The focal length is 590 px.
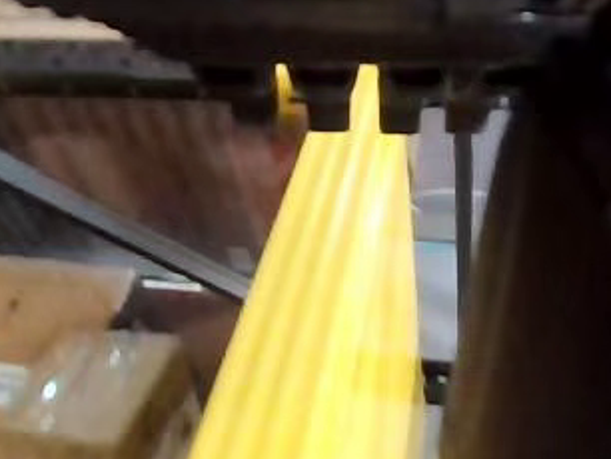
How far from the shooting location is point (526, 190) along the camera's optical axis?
71 mm

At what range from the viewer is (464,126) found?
0.104 m

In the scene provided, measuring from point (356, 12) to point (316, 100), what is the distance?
0.208ft

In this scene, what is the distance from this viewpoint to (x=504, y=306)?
7.4 centimetres

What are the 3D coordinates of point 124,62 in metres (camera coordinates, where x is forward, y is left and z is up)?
(0.470, 0.138, 0.128)

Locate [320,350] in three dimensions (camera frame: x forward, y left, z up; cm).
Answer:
(26.1, -0.7, -5.2)

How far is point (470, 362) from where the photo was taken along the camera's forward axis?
0.085 m

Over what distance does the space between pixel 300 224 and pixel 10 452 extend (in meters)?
0.295

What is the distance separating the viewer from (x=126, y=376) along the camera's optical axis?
0.456 m

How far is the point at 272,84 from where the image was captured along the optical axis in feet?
0.343

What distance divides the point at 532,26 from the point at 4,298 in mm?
602

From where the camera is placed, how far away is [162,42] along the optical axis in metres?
0.062

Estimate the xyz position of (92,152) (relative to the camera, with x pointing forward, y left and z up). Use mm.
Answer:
(588, 199, 73)

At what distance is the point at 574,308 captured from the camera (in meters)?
0.059

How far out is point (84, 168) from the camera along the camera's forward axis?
609mm

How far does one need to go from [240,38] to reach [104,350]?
45.8 centimetres

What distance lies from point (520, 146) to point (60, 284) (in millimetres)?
558
